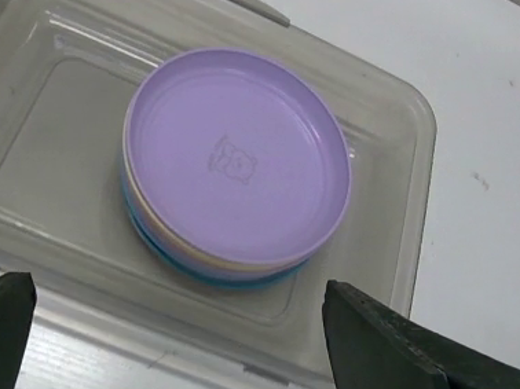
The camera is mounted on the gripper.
Question: Is the lilac plate at pixel (238, 153)'s width bigger than 40 cm? (Y/N)
Answer: N

Question: Tell me how far into the scene the lilac plate at pixel (238, 153) sits, measured from the camera. Reply in plain English.
Answer: 45.9 cm.

